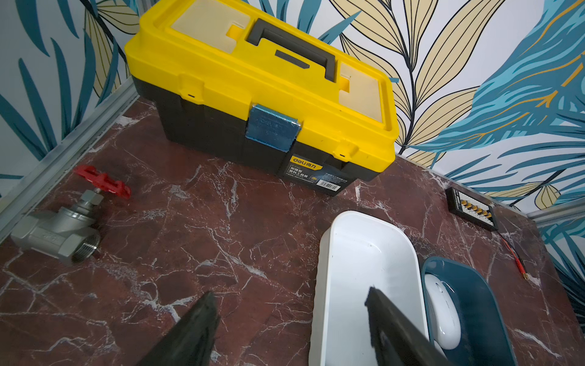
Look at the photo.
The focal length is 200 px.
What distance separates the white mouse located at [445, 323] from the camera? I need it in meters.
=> 0.351 m or so.
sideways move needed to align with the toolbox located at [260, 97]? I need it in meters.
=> 0.037 m left or so.
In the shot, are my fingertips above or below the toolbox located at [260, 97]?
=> The fingertips appear below the toolbox located at [260, 97] in the shot.
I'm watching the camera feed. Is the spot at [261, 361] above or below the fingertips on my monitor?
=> The spot at [261, 361] appears below the fingertips in the photo.
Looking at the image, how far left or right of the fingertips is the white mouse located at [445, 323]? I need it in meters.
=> Maybe 0.265 m right.
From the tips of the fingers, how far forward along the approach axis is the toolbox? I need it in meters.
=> 0.200 m in the pointing direction.
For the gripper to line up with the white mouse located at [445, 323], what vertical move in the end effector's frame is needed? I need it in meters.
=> Move 0.272 m down.
